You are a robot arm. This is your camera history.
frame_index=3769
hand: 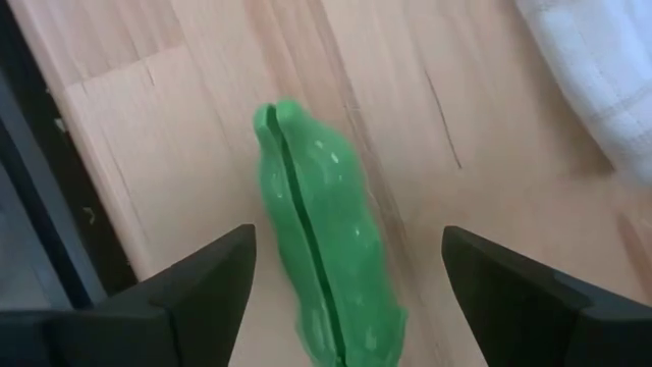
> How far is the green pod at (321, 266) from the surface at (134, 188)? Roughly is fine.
7 centimeters
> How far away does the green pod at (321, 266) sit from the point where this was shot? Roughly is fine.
9 centimeters
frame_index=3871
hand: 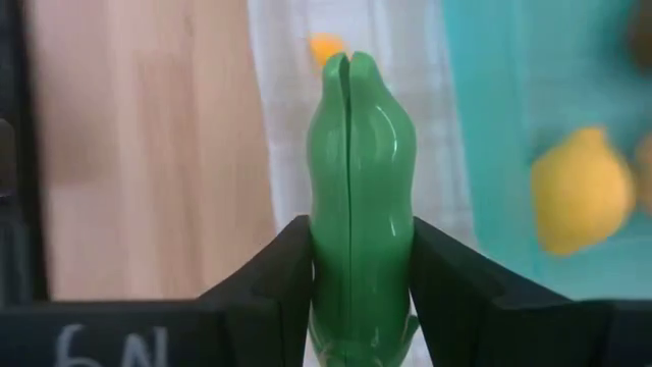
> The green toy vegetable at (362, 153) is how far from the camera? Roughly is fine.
8 centimeters
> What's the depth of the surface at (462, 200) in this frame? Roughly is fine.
19 centimeters
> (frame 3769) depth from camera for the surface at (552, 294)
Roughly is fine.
6 centimeters
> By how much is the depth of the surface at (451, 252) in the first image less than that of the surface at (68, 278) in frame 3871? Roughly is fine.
9 centimeters
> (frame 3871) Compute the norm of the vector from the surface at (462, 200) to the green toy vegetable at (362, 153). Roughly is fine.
13 centimeters
